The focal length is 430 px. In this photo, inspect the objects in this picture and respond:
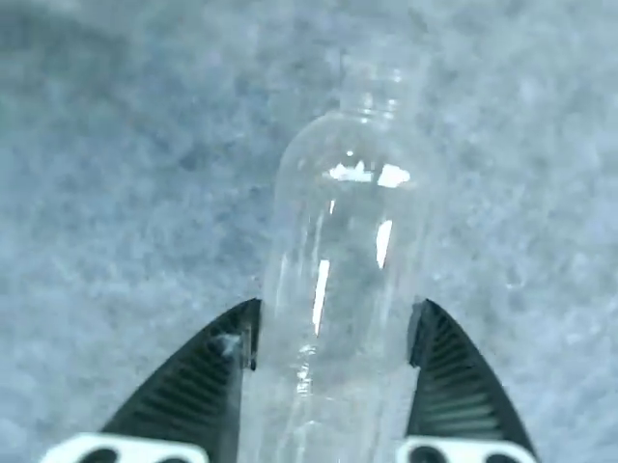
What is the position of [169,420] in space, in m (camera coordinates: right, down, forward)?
(-0.028, 0.035, 0.082)

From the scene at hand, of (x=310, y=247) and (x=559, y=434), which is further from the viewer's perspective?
(x=559, y=434)

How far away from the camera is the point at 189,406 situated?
0.087m

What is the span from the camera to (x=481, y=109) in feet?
0.395

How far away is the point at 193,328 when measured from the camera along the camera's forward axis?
137mm

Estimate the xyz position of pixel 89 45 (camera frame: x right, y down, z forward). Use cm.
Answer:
(-5.9, -4.8, 11.1)

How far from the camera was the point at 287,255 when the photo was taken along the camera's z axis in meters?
0.124

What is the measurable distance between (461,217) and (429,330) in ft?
0.123

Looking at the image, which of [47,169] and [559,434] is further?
[559,434]

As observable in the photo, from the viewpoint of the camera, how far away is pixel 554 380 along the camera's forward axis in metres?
0.150

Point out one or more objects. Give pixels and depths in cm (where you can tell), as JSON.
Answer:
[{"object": "grey desk", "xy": [97, 145], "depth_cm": 11.9}, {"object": "clear bottle", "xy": [349, 212]}]

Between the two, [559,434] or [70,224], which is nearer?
[70,224]

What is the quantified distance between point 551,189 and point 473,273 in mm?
33

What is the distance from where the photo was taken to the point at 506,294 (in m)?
0.138

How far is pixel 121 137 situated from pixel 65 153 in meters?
0.016

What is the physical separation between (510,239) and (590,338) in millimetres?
48

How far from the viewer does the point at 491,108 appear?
0.120 meters

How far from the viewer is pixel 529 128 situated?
123mm
